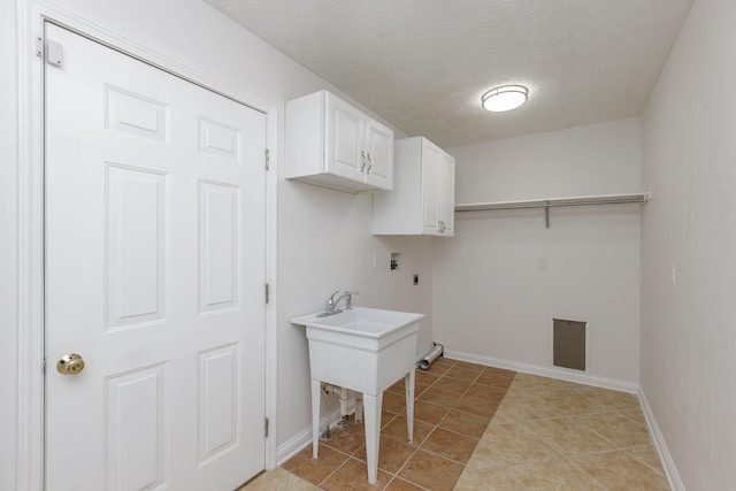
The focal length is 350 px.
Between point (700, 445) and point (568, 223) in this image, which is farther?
point (568, 223)

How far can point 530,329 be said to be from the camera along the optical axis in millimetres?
3691

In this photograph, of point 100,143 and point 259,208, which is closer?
point 100,143

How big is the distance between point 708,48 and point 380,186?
1.79m

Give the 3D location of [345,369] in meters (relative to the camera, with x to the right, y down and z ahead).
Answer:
(-0.13, 0.73, 2.03)

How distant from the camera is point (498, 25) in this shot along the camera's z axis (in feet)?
6.15

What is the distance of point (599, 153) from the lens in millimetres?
3350

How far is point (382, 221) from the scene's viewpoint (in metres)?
3.02

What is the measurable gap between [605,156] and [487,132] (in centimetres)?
113

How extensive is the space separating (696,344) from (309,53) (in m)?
2.60

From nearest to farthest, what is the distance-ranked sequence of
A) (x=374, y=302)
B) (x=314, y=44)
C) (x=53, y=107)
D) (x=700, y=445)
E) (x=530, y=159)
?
(x=53, y=107) < (x=700, y=445) < (x=314, y=44) < (x=374, y=302) < (x=530, y=159)

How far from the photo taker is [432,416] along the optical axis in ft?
8.94

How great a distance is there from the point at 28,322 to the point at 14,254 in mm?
232

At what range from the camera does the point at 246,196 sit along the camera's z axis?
6.30 feet

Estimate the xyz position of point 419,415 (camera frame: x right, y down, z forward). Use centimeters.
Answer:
(41, 135, 274)

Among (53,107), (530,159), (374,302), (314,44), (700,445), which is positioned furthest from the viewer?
(530,159)

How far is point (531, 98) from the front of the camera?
2.78m

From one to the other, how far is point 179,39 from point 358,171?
3.79 feet

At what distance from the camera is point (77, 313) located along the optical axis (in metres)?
1.29

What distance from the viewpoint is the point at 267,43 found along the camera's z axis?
2051mm

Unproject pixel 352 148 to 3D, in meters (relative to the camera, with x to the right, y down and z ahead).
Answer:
(-0.10, -0.62, 2.21)

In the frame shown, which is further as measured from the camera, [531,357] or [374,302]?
[531,357]

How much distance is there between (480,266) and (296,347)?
2.49 meters
